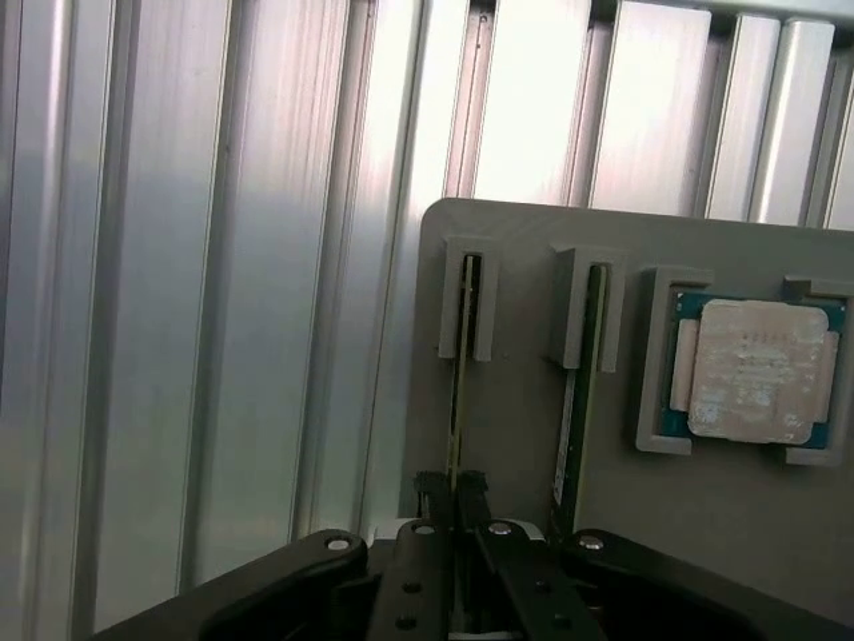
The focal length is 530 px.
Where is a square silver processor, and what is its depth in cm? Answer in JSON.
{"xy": [763, 359], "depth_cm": 15.8}
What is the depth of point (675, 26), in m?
0.174
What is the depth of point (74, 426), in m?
0.190
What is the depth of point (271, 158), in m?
0.181
